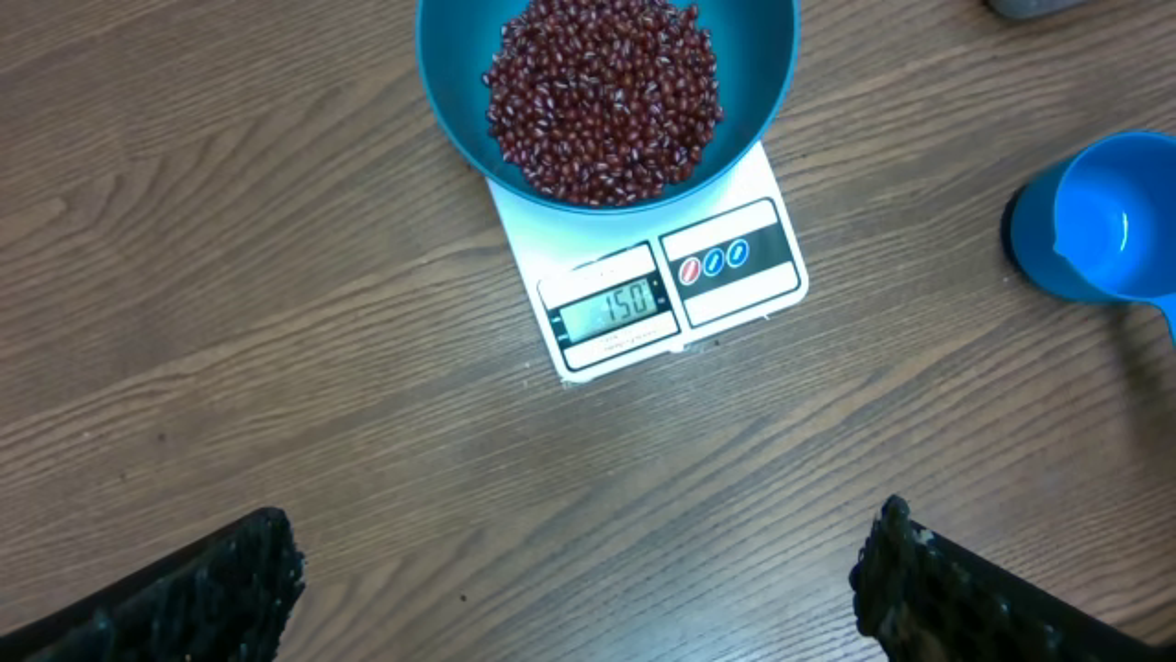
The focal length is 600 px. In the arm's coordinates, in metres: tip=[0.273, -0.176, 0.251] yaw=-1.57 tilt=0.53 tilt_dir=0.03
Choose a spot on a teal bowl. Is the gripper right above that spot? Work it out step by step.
Teal bowl: pixel (754, 26)
Where the gripper would land: (593, 420)
Offset right in the picture ≈ 0.077 m
Offset up in the picture ≈ 0.198 m
Picture right, in the arm's axes = (cos(yaw), sin(yaw)) = (cos(-1.57), sin(-1.57)) = (0.001, -1.000)
Picture up, in the arm's axes = (-sin(yaw), cos(yaw)) = (1.000, 0.001)
Move = offset right × picture right + offset up × picture up = 0.077 × (0.001, -1.000) + 0.198 × (1.000, 0.001) = (0.198, -0.077) m
Target = tip + move = (0.273, -0.176) + (0.198, -0.077) = (0.471, -0.253) m
Length of the move = √(0.198² + (-0.077)²) = 0.212 m
Lined up (within 0.02 m)? 0.212 ≥ 0.02, so no
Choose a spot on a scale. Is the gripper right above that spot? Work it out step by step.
Scale: pixel (644, 278)
Where the gripper would land: (593, 420)
Offset right in the picture ≈ 0.028 m
Offset up in the picture ≈ 0.081 m
Picture right, in the arm's axes = (cos(yaw), sin(yaw)) = (cos(-1.57), sin(-1.57)) = (0.001, -1.000)
Picture up, in the arm's axes = (-sin(yaw), cos(yaw)) = (1.000, 0.001)
Move = offset right × picture right + offset up × picture up = 0.028 × (0.001, -1.000) + 0.081 × (1.000, 0.001) = (0.081, -0.028) m
Target = tip + move = (0.273, -0.176) + (0.081, -0.028) = (0.354, -0.204) m
Length of the move = √(0.081² + (-0.028)²) = 0.086 m
Lined up (within 0.02 m)? 0.086 ≥ 0.02, so no
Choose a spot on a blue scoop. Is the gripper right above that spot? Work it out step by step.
Blue scoop: pixel (1096, 208)
Where the gripper would land: (593, 420)
Offset right in the picture ≈ 0.295 m
Offset up in the picture ≈ 0.128 m
Picture right, in the arm's axes = (cos(yaw), sin(yaw)) = (cos(-1.57), sin(-1.57)) = (0.001, -1.000)
Picture up, in the arm's axes = (-sin(yaw), cos(yaw)) = (1.000, 0.001)
Move = offset right × picture right + offset up × picture up = 0.295 × (0.001, -1.000) + 0.128 × (1.000, 0.001) = (0.128, -0.295) m
Target = tip + move = (0.273, -0.176) + (0.128, -0.295) = (0.401, -0.471) m
Length of the move = √(0.128² + (-0.295)²) = 0.322 m
Lined up (within 0.02 m)? 0.322 ≥ 0.02, so no
